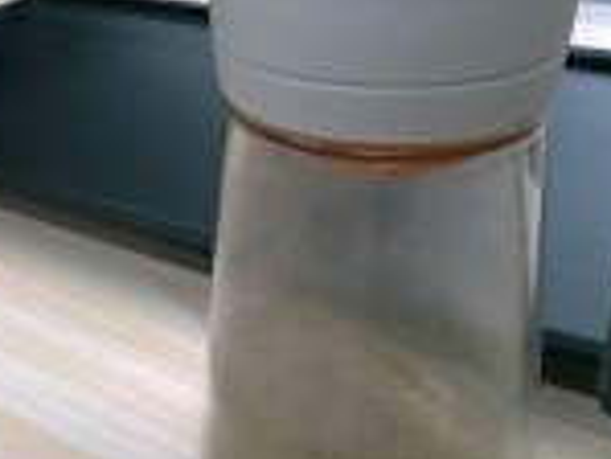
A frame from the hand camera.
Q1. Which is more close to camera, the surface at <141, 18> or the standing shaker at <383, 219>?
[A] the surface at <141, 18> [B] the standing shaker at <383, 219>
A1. B

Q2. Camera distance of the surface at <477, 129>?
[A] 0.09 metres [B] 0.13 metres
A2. B

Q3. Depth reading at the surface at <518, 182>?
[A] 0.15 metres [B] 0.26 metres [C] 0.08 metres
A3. A

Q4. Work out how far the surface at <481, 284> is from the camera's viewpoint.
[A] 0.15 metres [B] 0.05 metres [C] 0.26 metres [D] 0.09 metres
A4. A

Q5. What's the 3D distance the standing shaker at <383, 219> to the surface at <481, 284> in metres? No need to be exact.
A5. 0.02 metres.

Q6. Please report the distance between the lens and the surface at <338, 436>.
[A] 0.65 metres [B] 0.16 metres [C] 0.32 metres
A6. B

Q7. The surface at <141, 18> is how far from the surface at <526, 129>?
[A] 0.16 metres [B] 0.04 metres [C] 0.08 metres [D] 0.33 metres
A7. D

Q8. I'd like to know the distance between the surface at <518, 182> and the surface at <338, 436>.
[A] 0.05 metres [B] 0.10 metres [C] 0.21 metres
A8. A

